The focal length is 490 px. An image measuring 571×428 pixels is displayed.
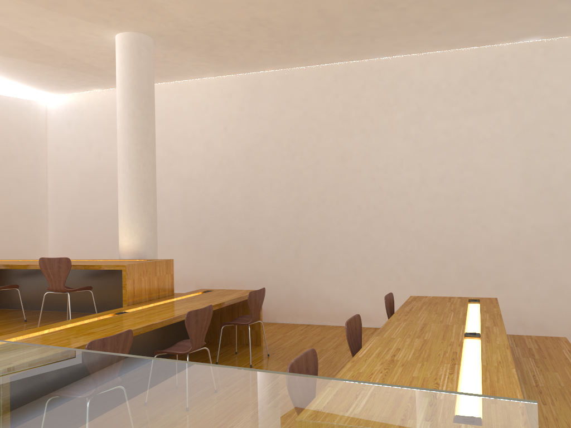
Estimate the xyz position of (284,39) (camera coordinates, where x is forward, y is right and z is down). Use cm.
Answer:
(579, -2, -204)

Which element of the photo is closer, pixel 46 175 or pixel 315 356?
pixel 315 356

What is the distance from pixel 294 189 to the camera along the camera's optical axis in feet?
21.9

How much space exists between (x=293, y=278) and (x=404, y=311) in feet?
9.61

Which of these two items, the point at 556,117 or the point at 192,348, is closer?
the point at 192,348

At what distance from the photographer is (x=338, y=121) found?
21.2ft

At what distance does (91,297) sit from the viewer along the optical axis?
18.4ft

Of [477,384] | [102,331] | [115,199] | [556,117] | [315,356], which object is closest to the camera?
[477,384]

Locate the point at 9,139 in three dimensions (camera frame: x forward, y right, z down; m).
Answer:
(7.62, -4.26, -1.16)

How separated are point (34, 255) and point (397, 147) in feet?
19.4

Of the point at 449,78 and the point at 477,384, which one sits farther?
the point at 449,78

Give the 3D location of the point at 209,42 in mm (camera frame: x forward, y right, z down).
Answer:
(5900, -908, -2052)

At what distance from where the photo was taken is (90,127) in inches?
313

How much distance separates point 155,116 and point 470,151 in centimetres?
454

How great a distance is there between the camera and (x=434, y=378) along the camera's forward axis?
7.07ft

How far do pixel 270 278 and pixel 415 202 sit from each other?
85.8 inches

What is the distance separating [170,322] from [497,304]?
2.65m

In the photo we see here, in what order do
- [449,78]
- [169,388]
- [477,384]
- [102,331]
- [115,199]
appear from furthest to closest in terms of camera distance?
[115,199]
[449,78]
[102,331]
[477,384]
[169,388]

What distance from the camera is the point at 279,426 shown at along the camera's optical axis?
1.71m

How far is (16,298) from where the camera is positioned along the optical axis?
19.8 ft

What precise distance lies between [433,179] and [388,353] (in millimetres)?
3814

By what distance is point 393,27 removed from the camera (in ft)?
17.7

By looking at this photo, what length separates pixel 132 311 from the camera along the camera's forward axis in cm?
436
